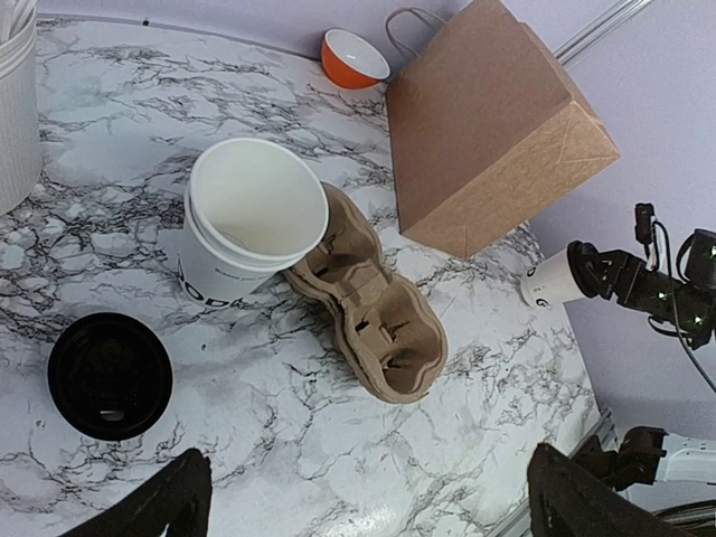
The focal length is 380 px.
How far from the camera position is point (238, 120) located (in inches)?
15.53

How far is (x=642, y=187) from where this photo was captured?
1.934 feet

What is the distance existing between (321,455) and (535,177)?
1.147 feet

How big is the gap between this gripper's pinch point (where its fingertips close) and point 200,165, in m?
0.185

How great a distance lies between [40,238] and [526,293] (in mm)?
620

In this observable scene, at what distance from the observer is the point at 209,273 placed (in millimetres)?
226

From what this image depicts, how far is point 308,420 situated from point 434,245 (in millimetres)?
285

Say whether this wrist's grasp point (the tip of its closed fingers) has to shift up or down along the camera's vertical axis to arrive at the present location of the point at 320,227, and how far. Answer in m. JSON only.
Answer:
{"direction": "up", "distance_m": 0.082}

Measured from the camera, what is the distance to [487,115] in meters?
0.379

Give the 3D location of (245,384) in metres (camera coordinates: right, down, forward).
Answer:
(-0.096, 0.087, 0.285)

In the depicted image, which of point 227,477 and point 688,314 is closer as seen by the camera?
point 227,477

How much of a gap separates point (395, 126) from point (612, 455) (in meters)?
0.622

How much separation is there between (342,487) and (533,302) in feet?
1.387

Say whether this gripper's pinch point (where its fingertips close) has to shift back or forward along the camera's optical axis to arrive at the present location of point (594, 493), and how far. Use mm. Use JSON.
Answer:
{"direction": "back", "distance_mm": 31}

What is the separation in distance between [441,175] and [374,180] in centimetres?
9.8

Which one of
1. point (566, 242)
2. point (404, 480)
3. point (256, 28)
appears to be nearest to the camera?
point (404, 480)

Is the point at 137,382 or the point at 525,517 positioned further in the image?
the point at 525,517

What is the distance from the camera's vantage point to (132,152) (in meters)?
0.301

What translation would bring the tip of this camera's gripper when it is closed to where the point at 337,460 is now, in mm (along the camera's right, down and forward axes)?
(-25, 107, 208)

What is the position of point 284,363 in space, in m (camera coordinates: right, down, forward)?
(-0.069, 0.075, 0.313)

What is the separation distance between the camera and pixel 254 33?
0.480m

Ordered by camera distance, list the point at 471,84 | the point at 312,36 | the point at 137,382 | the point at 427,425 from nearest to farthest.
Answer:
the point at 137,382 → the point at 427,425 → the point at 471,84 → the point at 312,36

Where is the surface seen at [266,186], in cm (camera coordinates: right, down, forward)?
(-6.7, -6.1, 24.7)

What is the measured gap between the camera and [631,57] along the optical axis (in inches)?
22.12

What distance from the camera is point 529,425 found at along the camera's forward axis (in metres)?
0.466

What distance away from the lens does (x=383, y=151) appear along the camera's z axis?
525 millimetres

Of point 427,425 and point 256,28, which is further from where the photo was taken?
point 256,28
